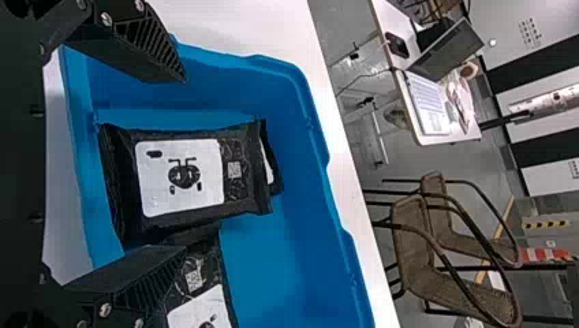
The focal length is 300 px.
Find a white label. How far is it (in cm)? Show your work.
Pixel: (167, 198)
Edge pixels: (140, 180), (221, 171)
Size in the image = √((221 − 140)² + (180 − 171)²) = 81 px
Actual size ≈ 6.4 cm
Distance = focal length × actual size ÷ size in the image = 300 × 6.4 ÷ 81 = 23.7 cm
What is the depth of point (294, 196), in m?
0.357
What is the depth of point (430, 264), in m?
1.527
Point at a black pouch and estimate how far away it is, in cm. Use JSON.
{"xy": [186, 178], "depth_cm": 23.5}
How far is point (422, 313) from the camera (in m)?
2.246
